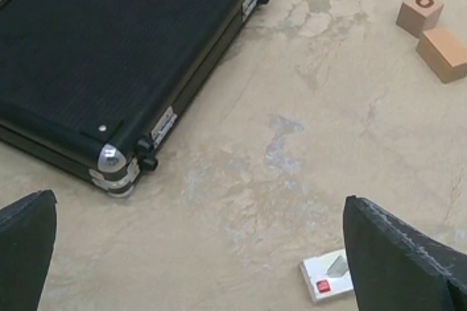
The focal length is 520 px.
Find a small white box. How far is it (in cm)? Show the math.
Location: (326, 272)
Edge pixels: (321, 256), (333, 296)
Apparent size = sqrt((333 - 321)**2 + (296 - 256)**2) = 42 px
Actual size ~ 2.9 cm
Depth = focal length * actual size / apparent size = 520 * 2.9 / 42 = 35.9 cm
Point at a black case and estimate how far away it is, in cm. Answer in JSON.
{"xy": [82, 67], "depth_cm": 42.9}
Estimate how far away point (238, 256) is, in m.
0.39
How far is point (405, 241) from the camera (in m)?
0.11
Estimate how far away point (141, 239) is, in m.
0.40
